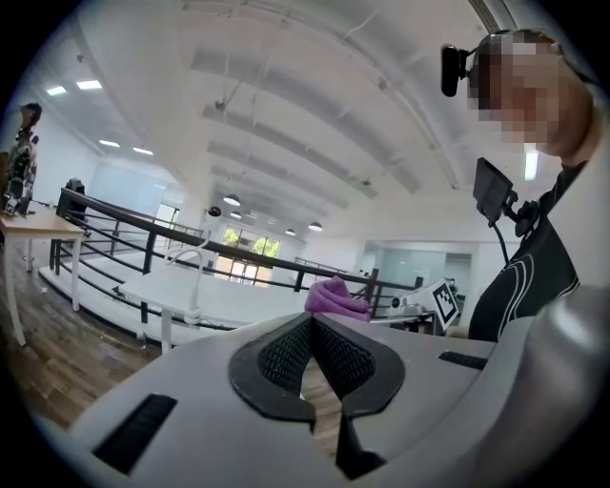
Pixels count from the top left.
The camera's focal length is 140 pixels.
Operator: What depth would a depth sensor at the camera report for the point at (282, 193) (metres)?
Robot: Looks like 6.23 metres.
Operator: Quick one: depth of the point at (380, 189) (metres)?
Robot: Its depth is about 4.36 metres.
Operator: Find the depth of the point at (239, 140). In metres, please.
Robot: I'd say 3.50 metres.
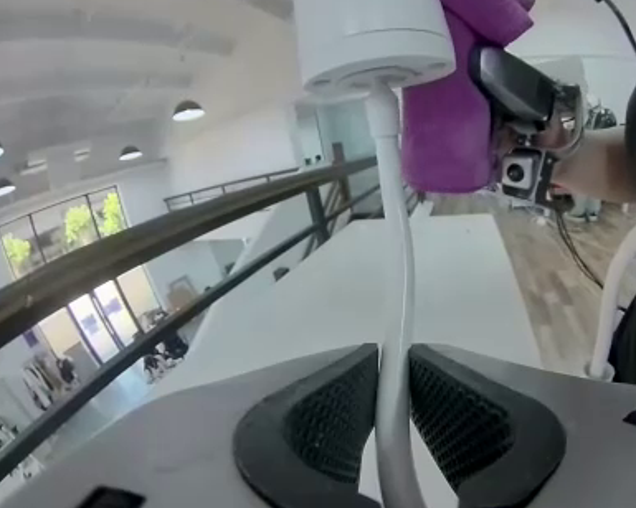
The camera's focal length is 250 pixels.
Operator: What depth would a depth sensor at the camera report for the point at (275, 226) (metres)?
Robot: Looks like 3.13 metres.
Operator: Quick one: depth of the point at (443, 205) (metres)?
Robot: Its depth is about 3.93 metres.
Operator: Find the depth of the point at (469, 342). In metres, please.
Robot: I'd say 0.36 metres.
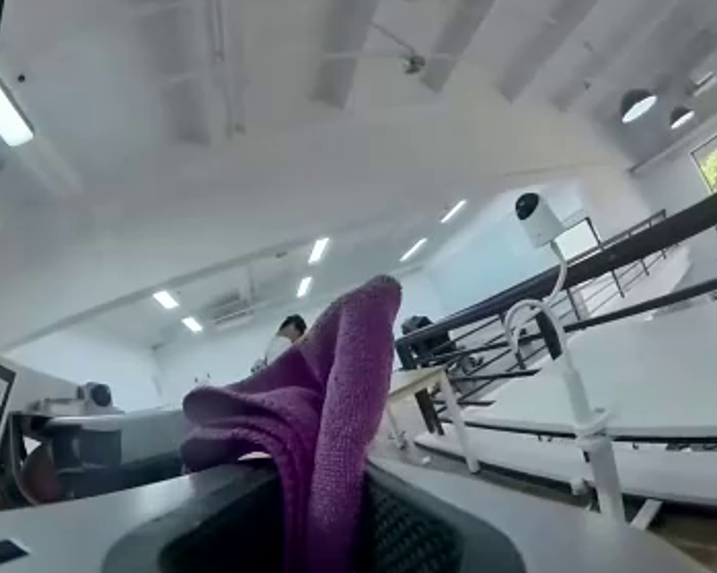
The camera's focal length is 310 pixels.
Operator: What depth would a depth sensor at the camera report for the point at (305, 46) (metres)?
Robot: Looks like 2.51 metres.
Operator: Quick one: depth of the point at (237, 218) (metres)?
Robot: Its depth is about 2.79 metres.
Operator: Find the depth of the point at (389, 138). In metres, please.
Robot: I'd say 3.63 metres.
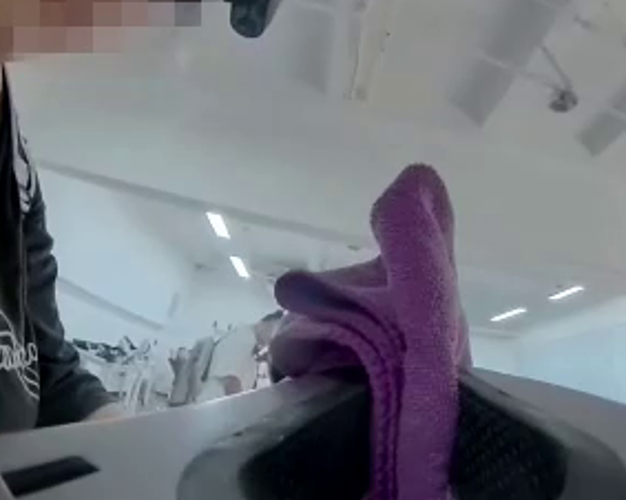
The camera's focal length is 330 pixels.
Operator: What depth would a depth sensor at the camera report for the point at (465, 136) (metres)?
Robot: Looks like 2.93 metres.
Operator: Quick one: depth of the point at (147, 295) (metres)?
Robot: Its depth is about 6.95 metres.
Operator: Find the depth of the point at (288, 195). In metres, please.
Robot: I'd say 2.71 metres.
